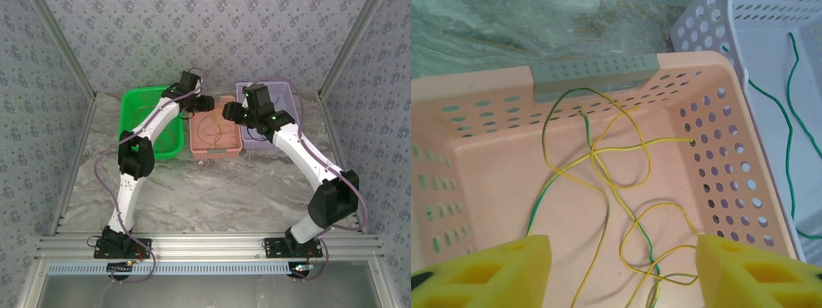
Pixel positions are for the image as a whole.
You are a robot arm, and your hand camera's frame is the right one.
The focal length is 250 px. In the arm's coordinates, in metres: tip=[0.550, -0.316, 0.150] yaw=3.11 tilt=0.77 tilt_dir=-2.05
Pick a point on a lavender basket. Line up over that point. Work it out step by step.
Lavender basket: at (700, 26)
Going straight down, the gripper lands at: (565, 230)
Offset right in the picture ≈ 0.101 m
Offset up in the picture ≈ 0.178 m
Picture right, in the arm's axes = (cos(yaw), sin(yaw)) = (cos(3.11), sin(3.11)) = (-1.000, 0.032)
Picture up, in the arm's axes = (-sin(yaw), cos(yaw)) = (-0.032, -1.000)
Move = offset right · picture right + offset up · picture up = 0.101 · (-1.000, 0.032) + 0.178 · (-0.032, -1.000) = (-0.107, -0.175) m
Goal = tip + move = (0.550, -0.316) + (-0.107, -0.175) = (0.443, -0.491) m
Length of the move = √((-0.107)² + (-0.175)²) = 0.205 m
Lined up to begin with (within 0.02 m)? 0.205 ≥ 0.02, so no
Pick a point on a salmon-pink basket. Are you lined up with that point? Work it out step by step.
Salmon-pink basket: at (488, 89)
Going straight down, the gripper lands at: (565, 230)
Offset right in the picture ≈ -0.056 m
Offset up in the picture ≈ 0.071 m
Picture right, in the arm's axes = (cos(yaw), sin(yaw)) = (cos(3.11), sin(3.11)) = (-1.000, 0.032)
Picture up, in the arm's axes = (-sin(yaw), cos(yaw)) = (-0.032, -1.000)
Move = offset right · picture right + offset up · picture up = -0.056 · (-1.000, 0.032) + 0.071 · (-0.032, -1.000) = (0.054, -0.073) m
Goal = tip + move = (0.550, -0.316) + (0.054, -0.073) = (0.604, -0.389) m
Length of the move = √(0.054² + (-0.073)²) = 0.091 m
Lined up (within 0.02 m)? 0.091 ≥ 0.02, so no
